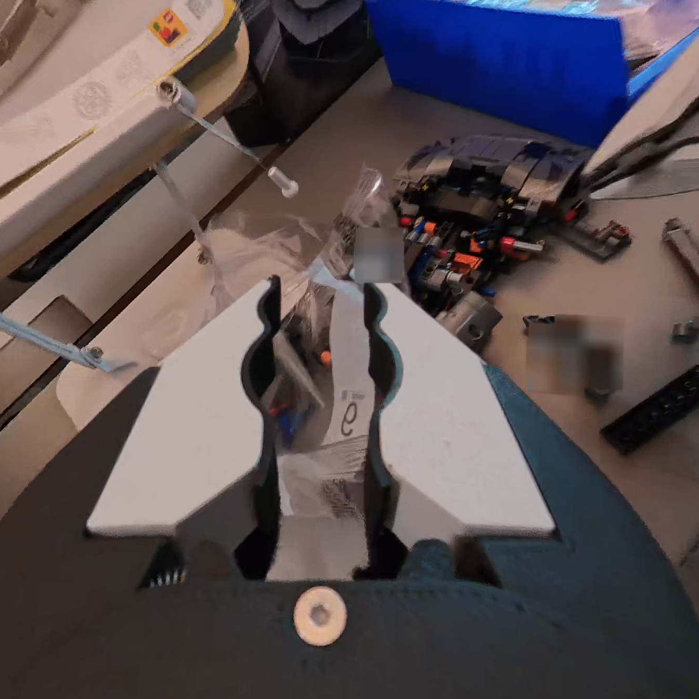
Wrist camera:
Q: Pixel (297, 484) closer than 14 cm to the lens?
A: No
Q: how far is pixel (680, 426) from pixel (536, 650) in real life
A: 236 mm
